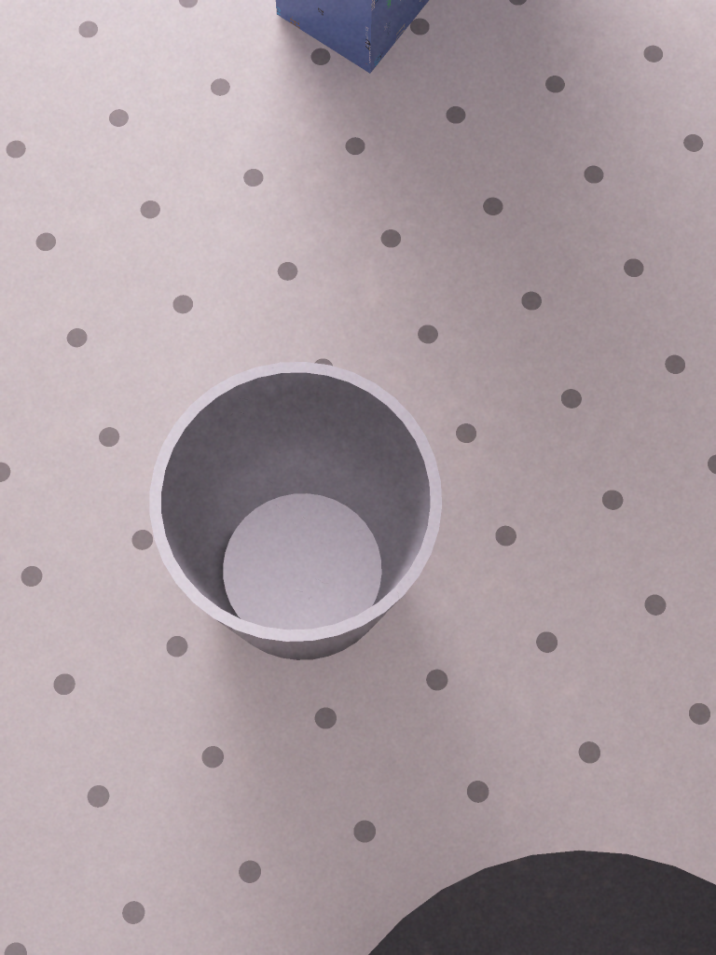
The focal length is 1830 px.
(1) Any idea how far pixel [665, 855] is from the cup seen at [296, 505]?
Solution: Taking depth into account, pixel [665, 855] and the cup seen at [296, 505] are 14.7 cm apart.
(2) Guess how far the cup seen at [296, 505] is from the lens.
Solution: The distance between the lens and the cup seen at [296, 505] is 54.6 cm.
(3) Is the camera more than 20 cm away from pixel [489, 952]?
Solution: Yes.
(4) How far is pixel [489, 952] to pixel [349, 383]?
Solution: The real-world distance between pixel [489, 952] and pixel [349, 383] is approximately 23.9 cm.
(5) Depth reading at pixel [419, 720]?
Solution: Pixel [419, 720] has a depth from the camera of 53.1 cm.
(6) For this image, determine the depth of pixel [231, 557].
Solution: The camera is separated from pixel [231, 557] by 54.2 cm.
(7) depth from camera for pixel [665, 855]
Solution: The camera is separated from pixel [665, 855] by 52.0 cm.
